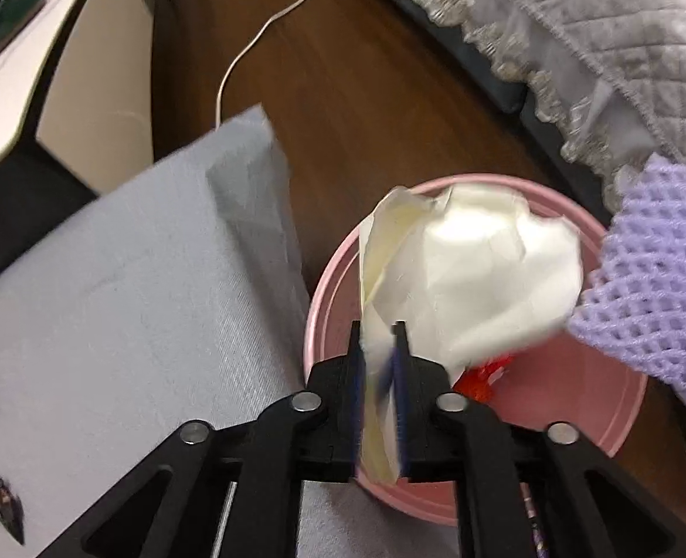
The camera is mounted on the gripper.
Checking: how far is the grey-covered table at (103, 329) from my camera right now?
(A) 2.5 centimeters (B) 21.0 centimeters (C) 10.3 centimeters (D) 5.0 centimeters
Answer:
(B) 21.0 centimeters
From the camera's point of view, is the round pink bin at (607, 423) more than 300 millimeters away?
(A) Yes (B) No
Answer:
(B) No
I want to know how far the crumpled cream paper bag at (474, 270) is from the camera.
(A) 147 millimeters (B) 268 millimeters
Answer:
(A) 147 millimeters
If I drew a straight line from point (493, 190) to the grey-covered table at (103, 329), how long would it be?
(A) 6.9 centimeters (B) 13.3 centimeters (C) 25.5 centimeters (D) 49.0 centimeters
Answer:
(C) 25.5 centimeters
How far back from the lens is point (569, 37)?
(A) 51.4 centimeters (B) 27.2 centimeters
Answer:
(B) 27.2 centimeters
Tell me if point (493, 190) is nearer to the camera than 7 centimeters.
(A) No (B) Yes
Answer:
(A) No
